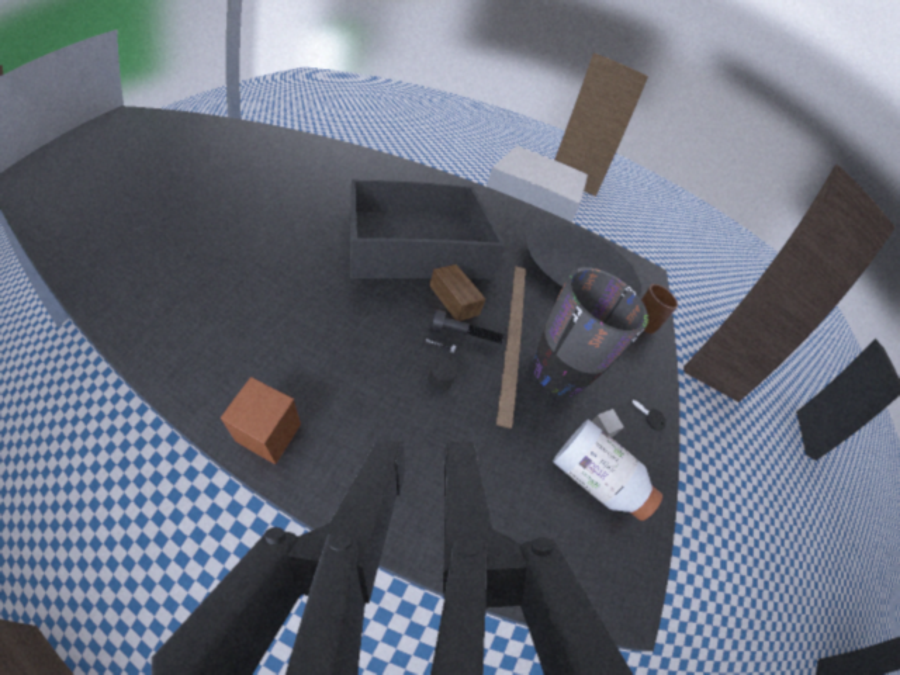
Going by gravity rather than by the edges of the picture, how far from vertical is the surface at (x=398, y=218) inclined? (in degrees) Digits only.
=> 87
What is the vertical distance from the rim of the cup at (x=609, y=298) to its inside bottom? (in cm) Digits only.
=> 10
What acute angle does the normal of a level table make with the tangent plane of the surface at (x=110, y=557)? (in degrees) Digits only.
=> 90
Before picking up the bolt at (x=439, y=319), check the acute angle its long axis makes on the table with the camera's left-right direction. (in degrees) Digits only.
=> 10
